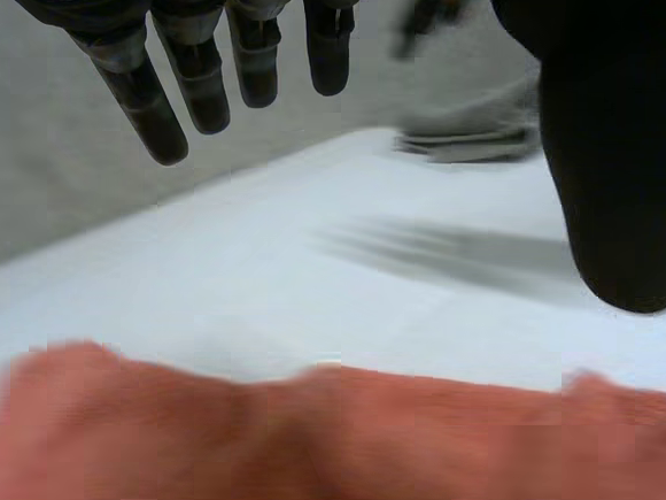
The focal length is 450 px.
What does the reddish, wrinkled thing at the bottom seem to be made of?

Fabric, it seems

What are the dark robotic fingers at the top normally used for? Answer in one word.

Grasping

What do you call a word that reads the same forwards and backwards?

It is called a palindrome.

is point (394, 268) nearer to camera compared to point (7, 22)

yes

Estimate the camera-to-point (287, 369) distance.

~288 mm

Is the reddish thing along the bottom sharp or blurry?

Blurry

